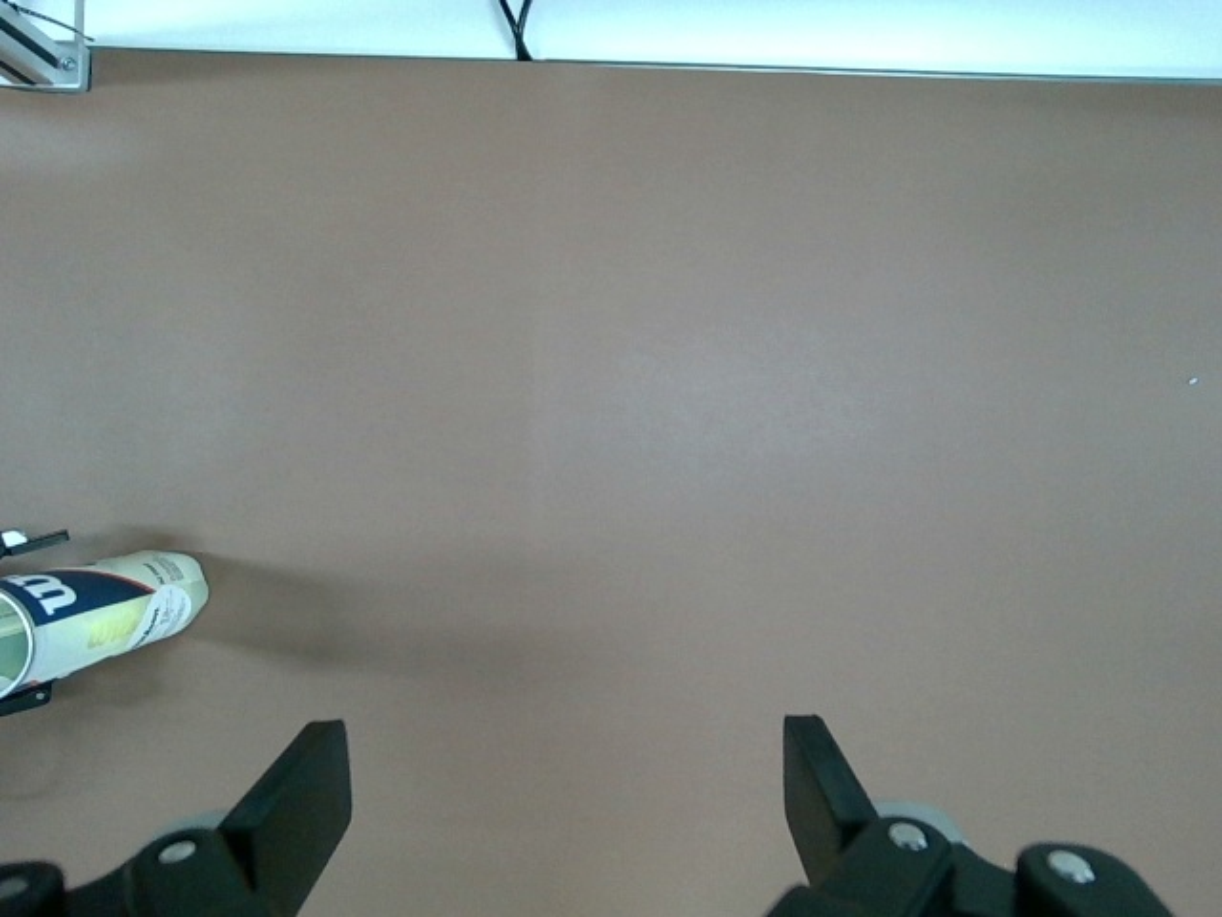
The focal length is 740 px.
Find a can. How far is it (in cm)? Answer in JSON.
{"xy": [69, 619], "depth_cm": 48.8}
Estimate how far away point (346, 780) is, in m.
0.151
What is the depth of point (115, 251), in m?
0.650
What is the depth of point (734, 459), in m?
0.648
